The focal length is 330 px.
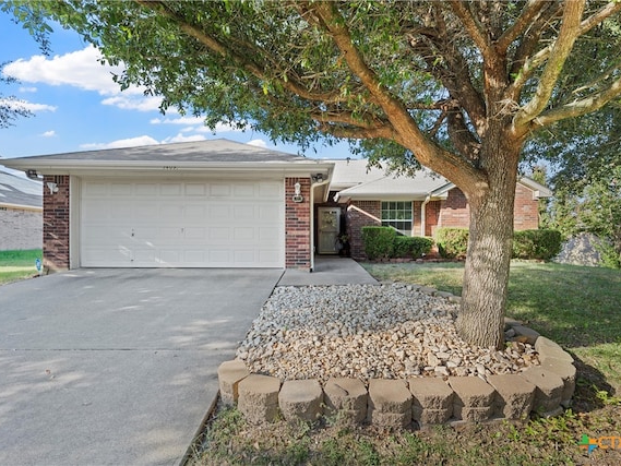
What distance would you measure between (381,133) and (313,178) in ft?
15.8

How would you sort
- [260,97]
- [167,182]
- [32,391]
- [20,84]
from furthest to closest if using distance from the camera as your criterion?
[20,84]
[167,182]
[260,97]
[32,391]

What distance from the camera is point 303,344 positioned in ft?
10.6

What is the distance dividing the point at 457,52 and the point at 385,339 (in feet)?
10.9

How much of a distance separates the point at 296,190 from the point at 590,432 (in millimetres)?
6766

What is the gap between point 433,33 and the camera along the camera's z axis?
3637mm

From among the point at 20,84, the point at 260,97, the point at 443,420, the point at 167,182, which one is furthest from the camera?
the point at 20,84

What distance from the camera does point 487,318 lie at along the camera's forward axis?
3.13m

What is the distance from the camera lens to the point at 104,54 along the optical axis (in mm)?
3061

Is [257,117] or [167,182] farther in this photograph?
[167,182]

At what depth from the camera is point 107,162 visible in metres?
7.69

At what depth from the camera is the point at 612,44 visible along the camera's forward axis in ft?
12.3

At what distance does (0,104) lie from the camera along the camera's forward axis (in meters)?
10.8

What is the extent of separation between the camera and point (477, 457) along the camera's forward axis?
6.66 ft

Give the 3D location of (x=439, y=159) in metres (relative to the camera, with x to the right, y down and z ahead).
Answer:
(1.29, -0.73, 3.21)

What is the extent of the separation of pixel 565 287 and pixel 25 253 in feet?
67.1

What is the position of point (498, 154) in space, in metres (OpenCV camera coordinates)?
(1.87, -0.78, 3.18)

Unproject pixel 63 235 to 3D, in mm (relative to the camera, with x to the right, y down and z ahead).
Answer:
(-6032, 53, 8232)

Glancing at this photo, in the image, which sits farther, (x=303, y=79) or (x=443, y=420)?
(x=303, y=79)

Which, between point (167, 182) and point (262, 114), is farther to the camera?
point (167, 182)

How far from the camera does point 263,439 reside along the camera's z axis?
2171 mm

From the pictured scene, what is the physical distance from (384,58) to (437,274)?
578 cm

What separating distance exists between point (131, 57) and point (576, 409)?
4973 millimetres
